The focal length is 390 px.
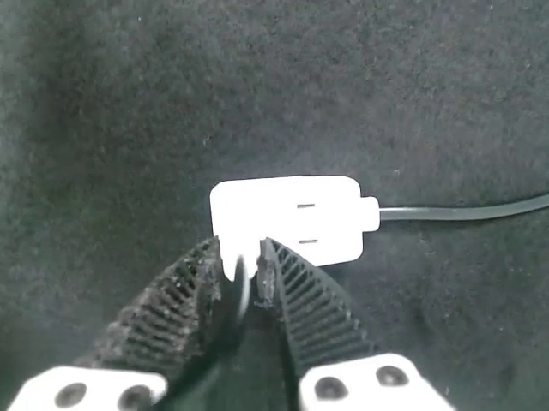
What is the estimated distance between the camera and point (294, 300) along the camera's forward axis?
101mm

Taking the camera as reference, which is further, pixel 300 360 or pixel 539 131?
pixel 539 131

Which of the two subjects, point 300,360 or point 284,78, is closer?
point 300,360

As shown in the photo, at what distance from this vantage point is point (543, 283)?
0.14 m

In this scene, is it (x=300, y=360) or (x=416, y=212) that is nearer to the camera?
(x=300, y=360)

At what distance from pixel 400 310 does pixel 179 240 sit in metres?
0.08

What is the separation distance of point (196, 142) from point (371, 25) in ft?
0.23

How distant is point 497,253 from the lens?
0.464 feet

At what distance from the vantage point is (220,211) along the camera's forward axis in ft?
0.43

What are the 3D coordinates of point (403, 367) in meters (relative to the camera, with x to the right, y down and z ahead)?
(0.027, 0.034, 0.078)

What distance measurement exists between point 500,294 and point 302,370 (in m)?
0.10

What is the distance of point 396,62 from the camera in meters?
0.13

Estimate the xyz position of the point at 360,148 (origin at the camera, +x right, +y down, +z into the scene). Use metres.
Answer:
(0.032, -0.018, 0.136)

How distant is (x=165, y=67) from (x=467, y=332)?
14.4cm

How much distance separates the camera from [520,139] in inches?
5.37

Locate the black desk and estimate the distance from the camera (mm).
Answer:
(103, 103), 133 mm

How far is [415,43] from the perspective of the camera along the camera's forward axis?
13.2 centimetres

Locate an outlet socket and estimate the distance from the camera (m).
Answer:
(288, 219), 0.132 m

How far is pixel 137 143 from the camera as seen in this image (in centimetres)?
13.5
